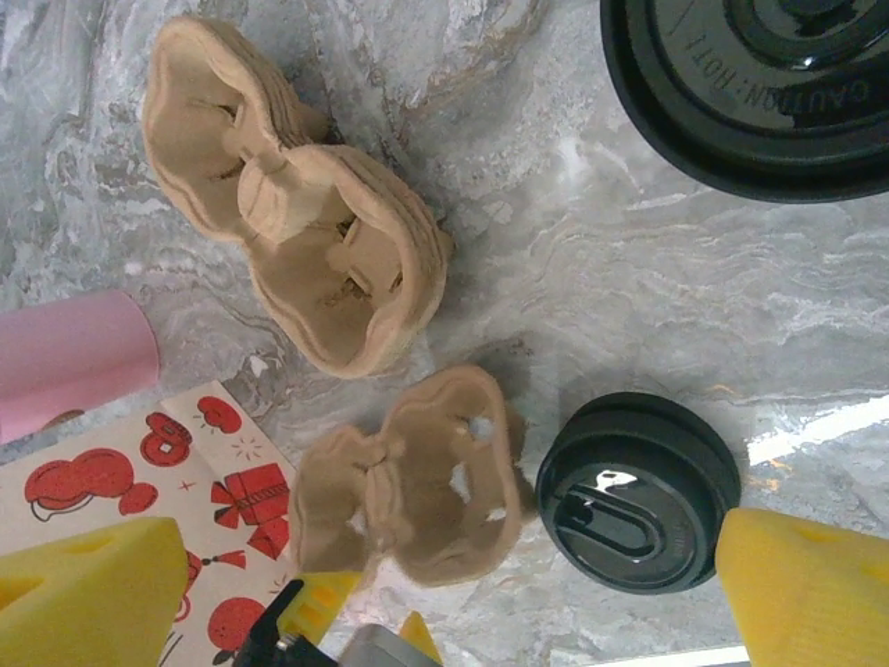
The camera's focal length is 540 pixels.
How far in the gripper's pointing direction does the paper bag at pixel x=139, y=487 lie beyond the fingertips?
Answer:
roughly 8.8 inches
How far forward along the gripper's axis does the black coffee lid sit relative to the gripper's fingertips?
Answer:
roughly 4.3 inches
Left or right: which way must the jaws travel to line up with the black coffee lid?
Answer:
right
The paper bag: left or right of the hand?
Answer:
left
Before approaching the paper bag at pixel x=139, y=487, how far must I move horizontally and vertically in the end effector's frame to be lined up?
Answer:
8.4 inches left / 7.2 inches down
